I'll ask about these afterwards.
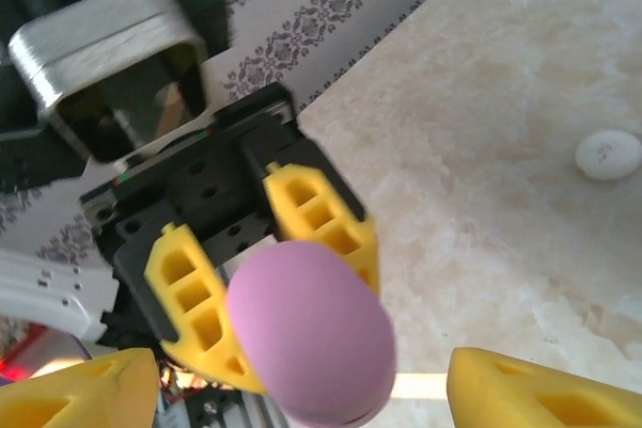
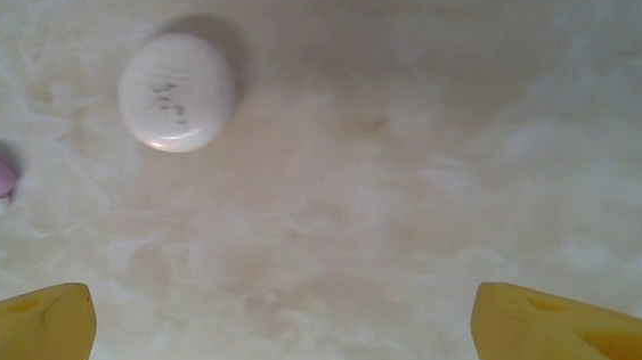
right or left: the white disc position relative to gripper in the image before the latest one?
Right
